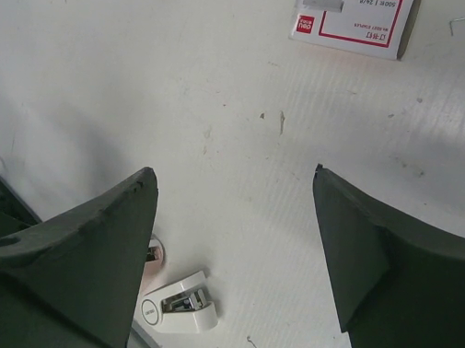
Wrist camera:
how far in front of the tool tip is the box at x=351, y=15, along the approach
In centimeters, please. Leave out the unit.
9.8

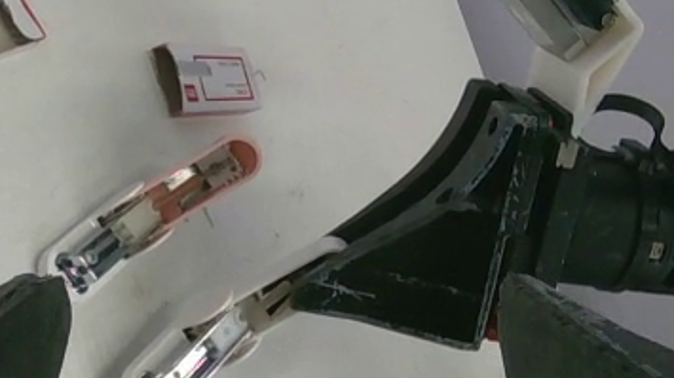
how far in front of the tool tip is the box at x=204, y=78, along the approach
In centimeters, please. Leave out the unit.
23.4

